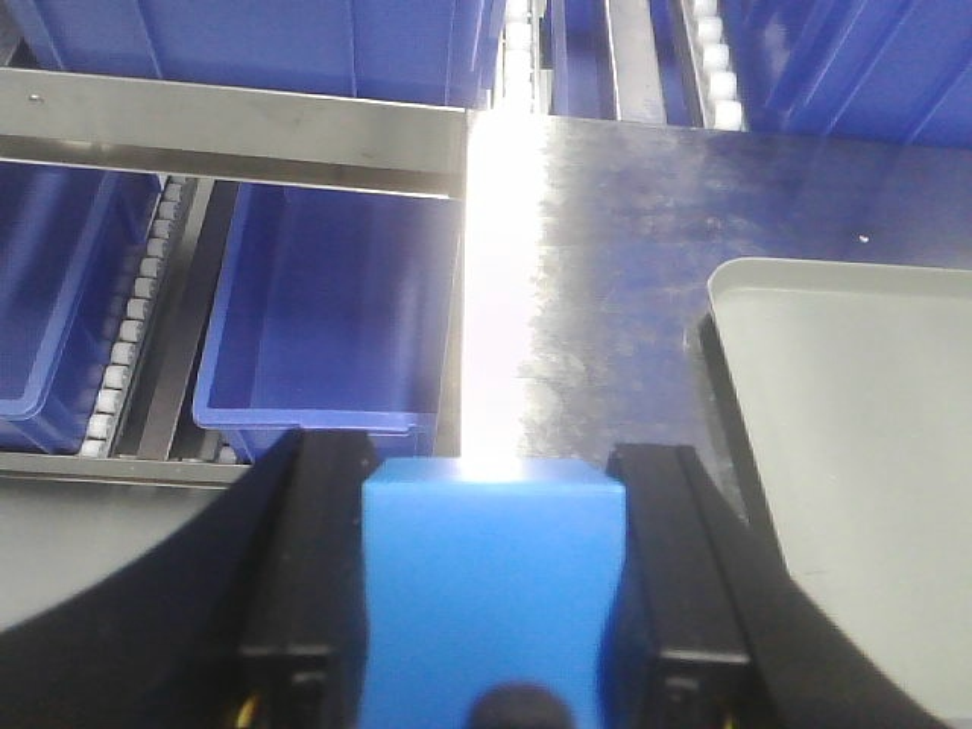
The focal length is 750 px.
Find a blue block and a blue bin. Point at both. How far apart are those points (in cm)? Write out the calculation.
Blue block: pixel (494, 568), depth ~ 8.9 cm
Blue bin: pixel (82, 269), depth ~ 91.9 cm
Difference in the image plane ~ 48.0 cm
Depth difference = 91.9 - 8.9 = 83.0 cm
Straight-line distance = sqrt(difference in the image plane**2 + depth difference**2) = sqrt(48.0**2 + 83.0**2) = 95.9 cm
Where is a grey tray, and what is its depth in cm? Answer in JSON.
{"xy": [848, 356], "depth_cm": 40.7}
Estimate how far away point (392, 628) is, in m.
0.087
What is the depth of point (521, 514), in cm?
9.1
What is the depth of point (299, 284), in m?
1.130
